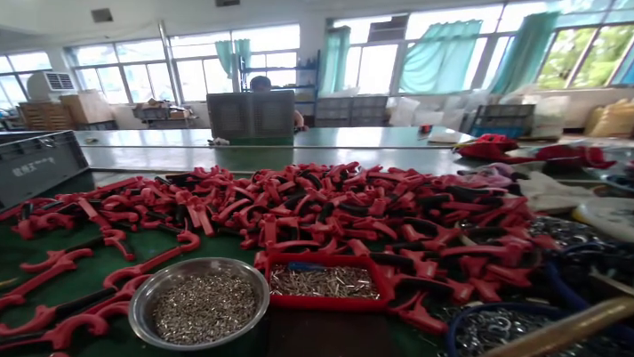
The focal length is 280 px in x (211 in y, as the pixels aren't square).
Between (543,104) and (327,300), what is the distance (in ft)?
22.755

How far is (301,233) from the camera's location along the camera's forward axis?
1.822 feet

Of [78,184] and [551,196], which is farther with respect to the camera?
[78,184]

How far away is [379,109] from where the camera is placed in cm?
580.5

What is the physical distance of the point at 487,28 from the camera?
222.50 inches

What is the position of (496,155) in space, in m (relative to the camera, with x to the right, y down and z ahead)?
(0.740, -0.116, 1.407)

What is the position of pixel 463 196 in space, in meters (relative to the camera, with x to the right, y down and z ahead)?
(0.316, 0.060, 0.707)

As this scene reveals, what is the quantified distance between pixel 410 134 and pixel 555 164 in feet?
15.642

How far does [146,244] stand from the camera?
0.534 metres

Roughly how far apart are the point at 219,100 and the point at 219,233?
160.9 cm

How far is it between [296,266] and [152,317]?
0.798ft

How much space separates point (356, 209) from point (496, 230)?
279mm

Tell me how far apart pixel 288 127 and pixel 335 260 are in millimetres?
1770

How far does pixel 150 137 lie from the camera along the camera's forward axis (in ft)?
21.911

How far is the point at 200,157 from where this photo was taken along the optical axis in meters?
7.020

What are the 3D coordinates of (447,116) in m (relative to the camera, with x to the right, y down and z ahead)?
(2.276, -1.444, 5.933)

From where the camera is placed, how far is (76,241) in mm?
509

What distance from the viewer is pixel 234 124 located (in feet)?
6.322

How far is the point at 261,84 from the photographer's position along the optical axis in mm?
2483
